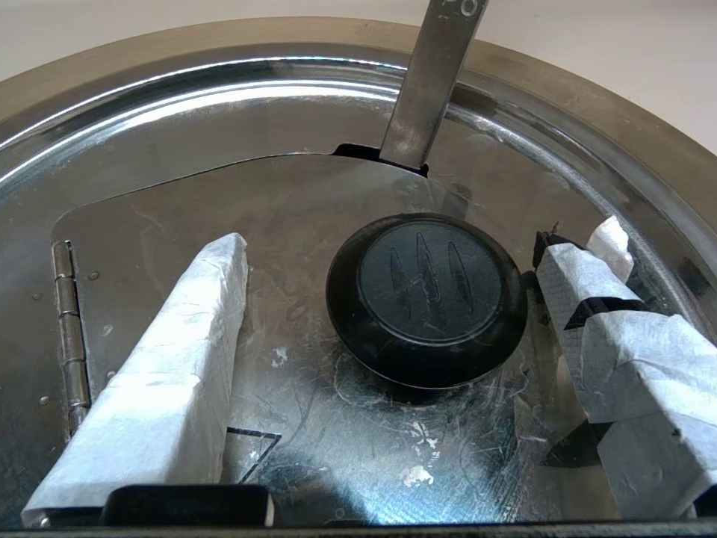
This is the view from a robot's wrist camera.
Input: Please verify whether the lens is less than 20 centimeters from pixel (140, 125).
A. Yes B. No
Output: A
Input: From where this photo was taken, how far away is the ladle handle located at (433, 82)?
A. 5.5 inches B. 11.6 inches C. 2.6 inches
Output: A
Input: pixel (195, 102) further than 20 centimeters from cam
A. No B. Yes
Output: A
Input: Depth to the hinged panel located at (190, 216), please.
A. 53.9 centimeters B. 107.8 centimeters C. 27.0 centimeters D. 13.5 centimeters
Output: D
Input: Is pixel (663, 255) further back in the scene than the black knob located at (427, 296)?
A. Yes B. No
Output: A
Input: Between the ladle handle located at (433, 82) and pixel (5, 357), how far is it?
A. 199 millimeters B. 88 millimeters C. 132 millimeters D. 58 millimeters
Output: C
